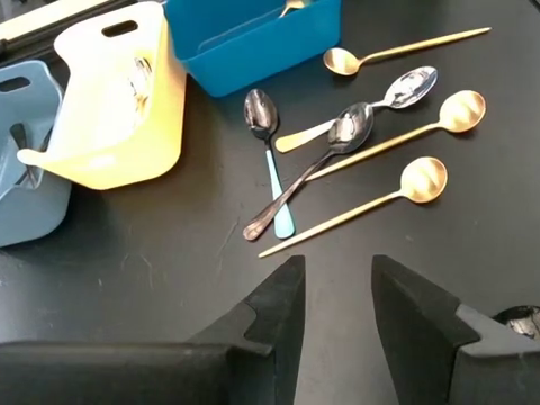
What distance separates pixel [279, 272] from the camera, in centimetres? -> I'd say 9.1 cm.
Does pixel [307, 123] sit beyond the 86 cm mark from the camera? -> no
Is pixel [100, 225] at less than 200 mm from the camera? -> no
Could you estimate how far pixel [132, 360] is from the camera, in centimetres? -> I'd say 3.6 cm.
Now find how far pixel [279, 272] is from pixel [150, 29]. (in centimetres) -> My estimate is 43.9 cm.
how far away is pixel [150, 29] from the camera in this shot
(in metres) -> 0.443 m from the camera.
